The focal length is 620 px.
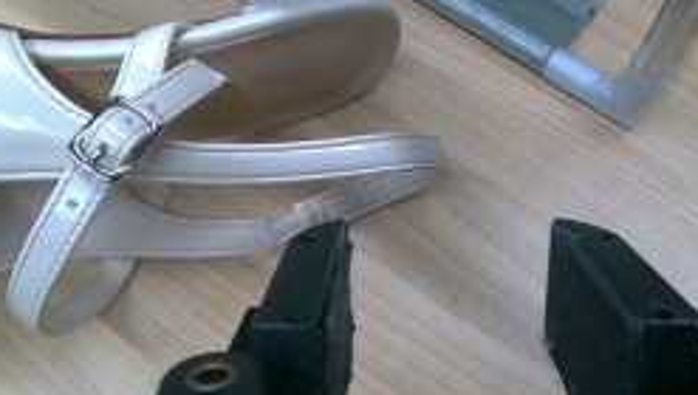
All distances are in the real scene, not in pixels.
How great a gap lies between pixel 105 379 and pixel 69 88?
8.2cm

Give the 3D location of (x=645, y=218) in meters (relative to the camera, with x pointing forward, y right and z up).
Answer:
(0.189, 0.095, -0.007)

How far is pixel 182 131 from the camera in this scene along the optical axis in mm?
164

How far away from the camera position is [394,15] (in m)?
0.181

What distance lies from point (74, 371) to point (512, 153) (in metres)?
0.149

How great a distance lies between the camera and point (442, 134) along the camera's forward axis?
0.205 metres

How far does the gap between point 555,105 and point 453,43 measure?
0.140 feet

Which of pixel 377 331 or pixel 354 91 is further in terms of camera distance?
pixel 354 91

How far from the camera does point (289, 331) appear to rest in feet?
0.239

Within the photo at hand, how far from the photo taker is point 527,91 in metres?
0.210

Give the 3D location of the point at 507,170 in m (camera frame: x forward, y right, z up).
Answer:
(0.198, 0.052, 0.009)

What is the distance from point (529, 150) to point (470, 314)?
0.060 meters

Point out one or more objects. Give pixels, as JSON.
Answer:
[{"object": "loose strap", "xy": [368, 176]}]

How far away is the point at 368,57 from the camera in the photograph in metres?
0.193

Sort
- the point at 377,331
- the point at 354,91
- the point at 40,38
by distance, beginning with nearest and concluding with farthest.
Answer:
the point at 40,38
the point at 377,331
the point at 354,91

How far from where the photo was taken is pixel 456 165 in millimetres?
200

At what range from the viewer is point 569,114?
205 mm

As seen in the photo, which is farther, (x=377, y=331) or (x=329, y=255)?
(x=377, y=331)
